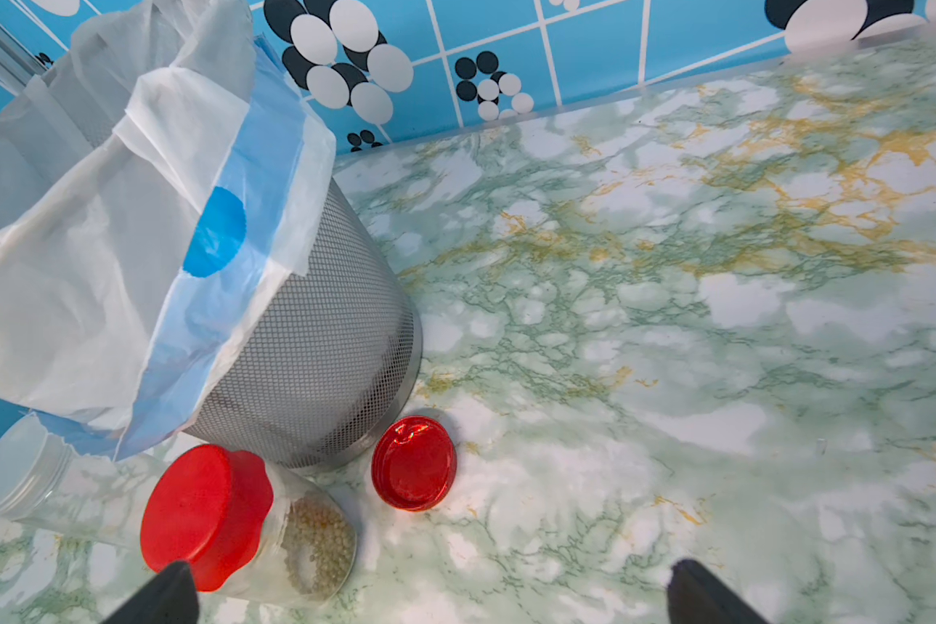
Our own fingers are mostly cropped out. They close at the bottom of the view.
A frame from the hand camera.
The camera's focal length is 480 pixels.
Test item: indicate whether the red-lidded jar at [258, 530] is located left or right of the gripper.
A. left
B. right
A
In this wrist-cam shot, should you move up or down to point straight at the white bag at [46, 285]?
A. down
B. up
B
Is the fingertip distance to the red lid at [210, 500] shorter than 330 millimetres?
A. Yes
B. No
A
How far should I advance the hand so its fingertips are level with the red-lidded jar at [258, 530]?
A. 226 millimetres
B. 127 millimetres
B
How much further along its pointing direction must the tool tip go to reach the level of the white bag at [46, 285]?
A. 29 millimetres
B. 57 millimetres
C. 14 millimetres
D. 113 millimetres
D
left or right of the jaws: the white bag at [46, 285]
A. left
B. right
A
